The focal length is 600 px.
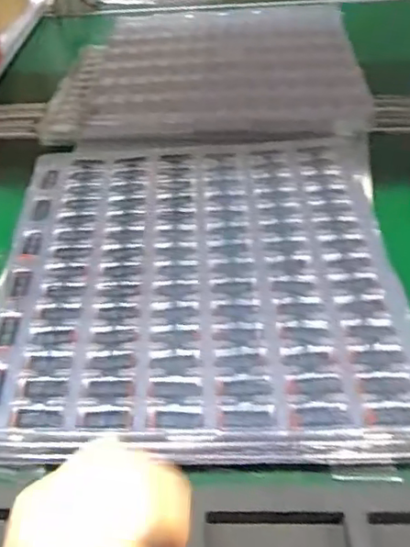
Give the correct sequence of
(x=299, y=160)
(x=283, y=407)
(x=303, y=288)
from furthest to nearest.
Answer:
1. (x=299, y=160)
2. (x=303, y=288)
3. (x=283, y=407)

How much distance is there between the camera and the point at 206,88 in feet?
2.751

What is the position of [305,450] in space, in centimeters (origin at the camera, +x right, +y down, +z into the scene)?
(7.6, 13.5, 49.0)

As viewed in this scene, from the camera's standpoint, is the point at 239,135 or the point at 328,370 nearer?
the point at 328,370

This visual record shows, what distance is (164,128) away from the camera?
81.4 cm

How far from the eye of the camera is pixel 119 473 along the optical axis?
0.895 ft

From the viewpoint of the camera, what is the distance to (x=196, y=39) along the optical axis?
980 mm

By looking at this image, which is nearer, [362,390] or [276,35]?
[362,390]

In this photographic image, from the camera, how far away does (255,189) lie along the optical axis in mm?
693

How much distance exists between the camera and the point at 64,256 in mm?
623

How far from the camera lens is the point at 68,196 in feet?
2.284

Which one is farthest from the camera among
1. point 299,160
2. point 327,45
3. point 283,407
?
point 327,45

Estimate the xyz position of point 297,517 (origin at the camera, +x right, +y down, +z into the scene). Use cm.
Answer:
(6.6, 17.8, 47.1)

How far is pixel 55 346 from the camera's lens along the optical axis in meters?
0.542

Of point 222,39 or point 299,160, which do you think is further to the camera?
point 222,39

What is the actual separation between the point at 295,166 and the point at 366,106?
178 mm

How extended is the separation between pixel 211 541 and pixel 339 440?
4.87 inches

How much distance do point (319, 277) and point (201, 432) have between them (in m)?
0.197

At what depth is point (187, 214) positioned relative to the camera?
26.34 inches

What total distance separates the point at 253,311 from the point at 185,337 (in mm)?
70

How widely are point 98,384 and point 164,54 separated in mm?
616

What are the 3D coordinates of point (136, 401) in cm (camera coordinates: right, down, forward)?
(-5.8, 10.4, 50.2)

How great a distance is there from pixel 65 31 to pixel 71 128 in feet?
1.749
